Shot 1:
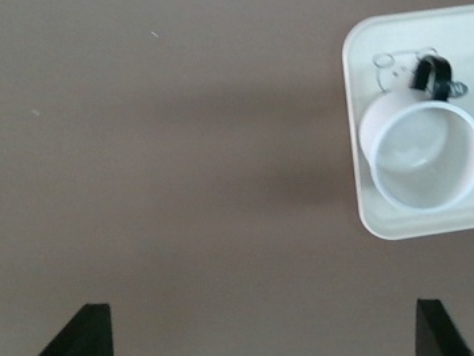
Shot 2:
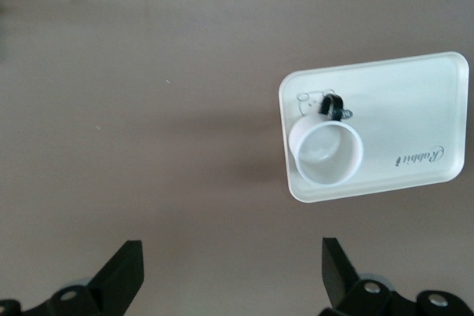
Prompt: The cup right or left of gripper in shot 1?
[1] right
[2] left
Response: [1] right

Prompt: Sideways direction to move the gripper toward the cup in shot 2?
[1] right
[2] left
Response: [1] right

